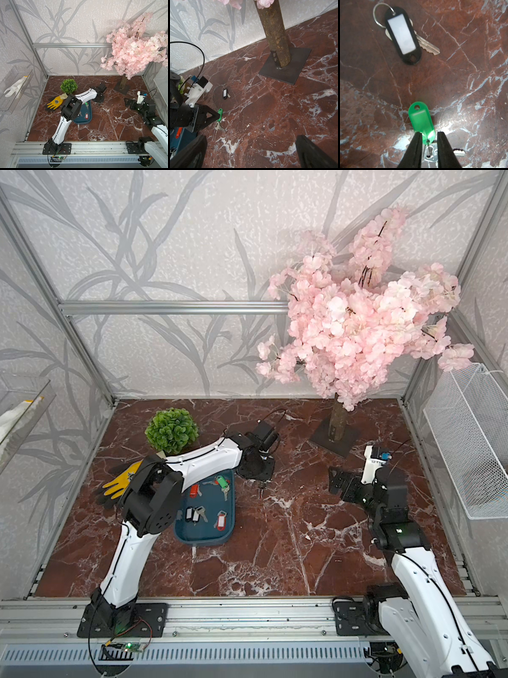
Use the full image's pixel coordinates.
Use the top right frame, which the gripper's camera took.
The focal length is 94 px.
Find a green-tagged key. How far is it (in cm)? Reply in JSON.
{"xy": [420, 119], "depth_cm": 10.4}
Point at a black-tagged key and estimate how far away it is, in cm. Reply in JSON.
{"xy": [403, 34], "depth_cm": 8.7}
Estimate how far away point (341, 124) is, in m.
0.097
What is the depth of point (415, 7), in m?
0.090
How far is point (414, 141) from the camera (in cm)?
7.8
